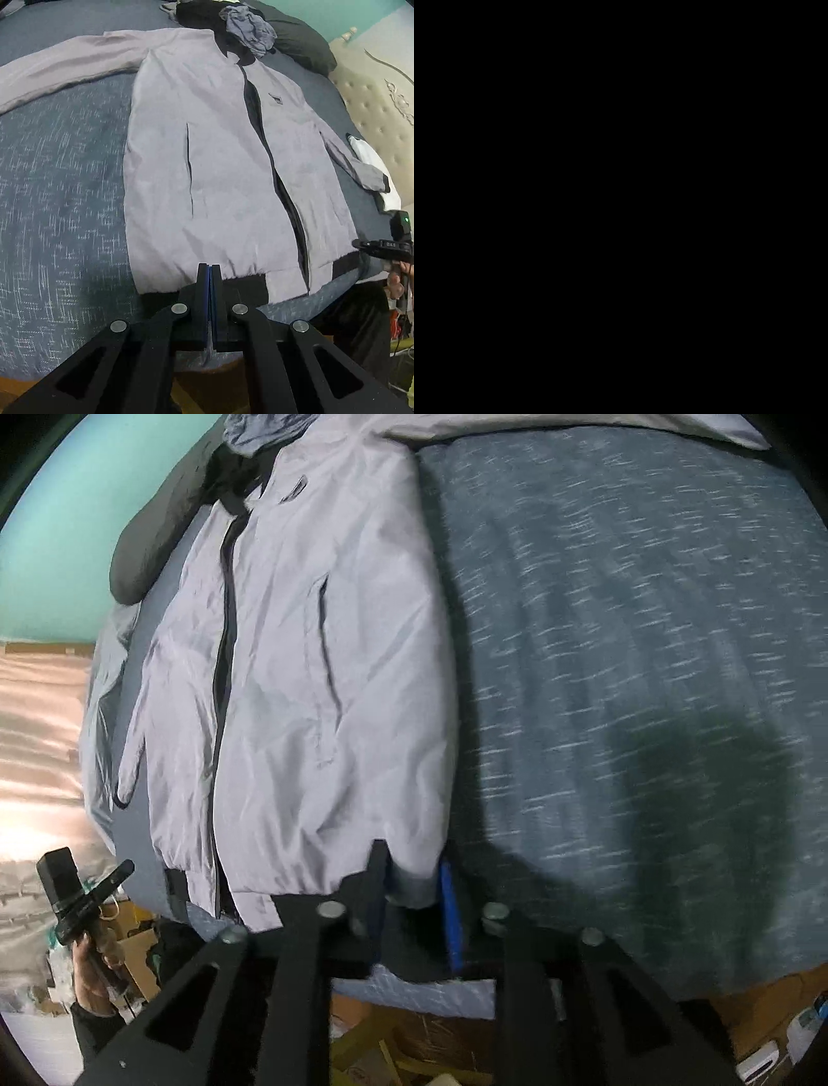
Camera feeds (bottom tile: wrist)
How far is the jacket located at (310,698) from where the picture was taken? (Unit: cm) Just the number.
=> 17.9
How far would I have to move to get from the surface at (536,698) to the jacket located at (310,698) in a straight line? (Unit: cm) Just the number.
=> 12.6
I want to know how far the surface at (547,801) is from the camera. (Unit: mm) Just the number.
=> 119
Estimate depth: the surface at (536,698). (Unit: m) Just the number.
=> 0.125
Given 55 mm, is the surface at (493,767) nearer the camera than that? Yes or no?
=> No.
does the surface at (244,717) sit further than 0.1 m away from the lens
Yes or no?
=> Yes.
